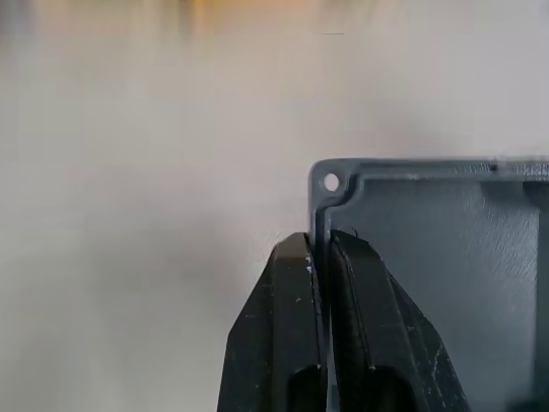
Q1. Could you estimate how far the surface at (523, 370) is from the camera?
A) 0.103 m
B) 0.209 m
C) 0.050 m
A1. A

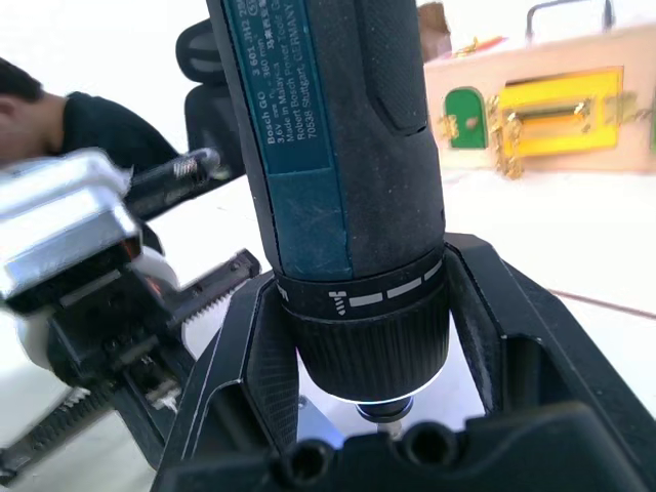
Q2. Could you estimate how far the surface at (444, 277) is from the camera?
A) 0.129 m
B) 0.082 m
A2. B

